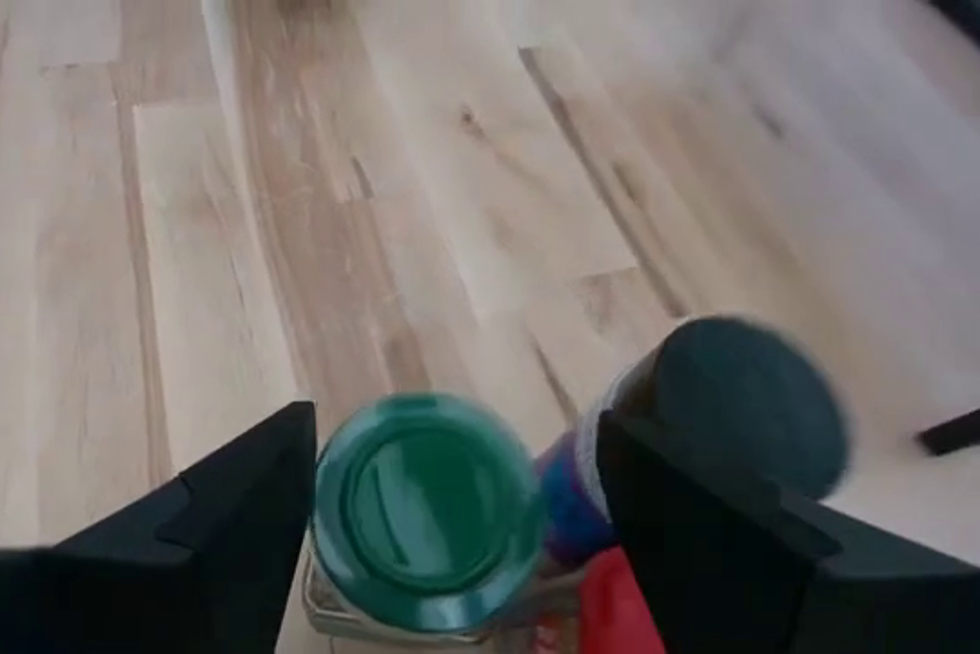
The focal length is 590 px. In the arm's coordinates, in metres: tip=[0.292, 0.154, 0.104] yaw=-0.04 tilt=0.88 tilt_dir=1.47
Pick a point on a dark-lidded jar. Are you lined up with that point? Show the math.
Dark-lidded jar: at (739, 404)
Where the gripper would land if lowered straight down: (454, 445)
Error right in the picture ≈ 0.062 m
Error up in the picture ≈ 0.010 m
Picture right, in the arm's axes = (cos(yaw), sin(yaw)) = (cos(-0.04), sin(-0.04)) = (0.999, -0.040)
Picture up, in the arm's axes = (-sin(yaw), cos(yaw)) = (0.040, 0.999)
Move = error right * picture right + error up * picture up = 0.062 * (0.999, -0.040) + 0.010 * (0.040, 0.999) = (0.062, 0.008) m
New position = tip + move = (0.292, 0.154) + (0.062, 0.008) = (0.354, 0.162) m
Length of the move = sqrt(0.062^2 + 0.008^2) = 0.063 m
Lined up (within 0.02 m)? 0.063 >= 0.02, so no
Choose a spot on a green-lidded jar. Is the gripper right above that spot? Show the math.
Green-lidded jar: at (431, 491)
Where the gripper would land if lowered straight down: (454, 445)
Error right in the picture ≈ -0.005 m
Error up in the picture ≈ -0.009 m
Picture right, in the arm's axes = (cos(yaw), sin(yaw)) = (cos(-0.04), sin(-0.04)) = (0.999, -0.040)
Picture up, in the arm's axes = (-sin(yaw), cos(yaw)) = (0.040, 0.999)
Move = error right * picture right + error up * picture up = -0.005 * (0.999, -0.040) + (-0.009) * (0.040, 0.999) = (-0.005, -0.009) m
New position = tip + move = (0.292, 0.154) + (-0.005, -0.009) = (0.287, 0.145) m
Length of the move = sqrt((-0.005)^2 + (-0.009)^2) = 0.010 m
Lined up (within 0.02 m)? 0.010 < 0.02, so yes
